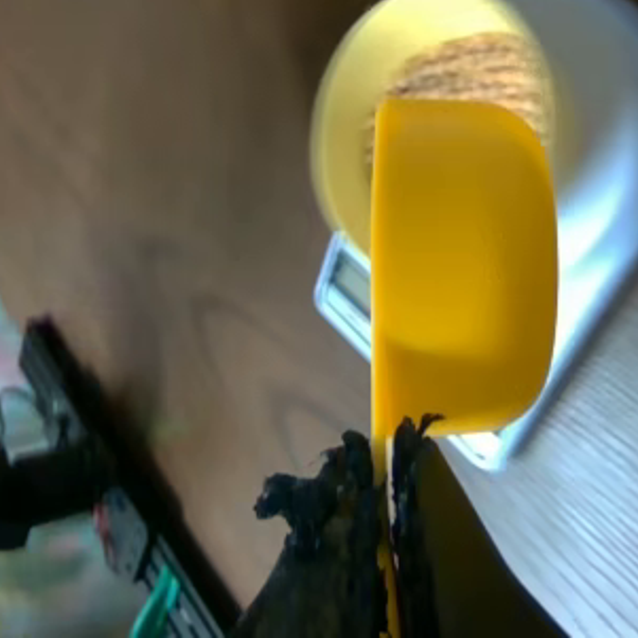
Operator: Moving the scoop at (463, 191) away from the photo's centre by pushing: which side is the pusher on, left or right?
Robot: left
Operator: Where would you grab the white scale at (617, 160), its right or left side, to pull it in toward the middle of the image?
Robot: left
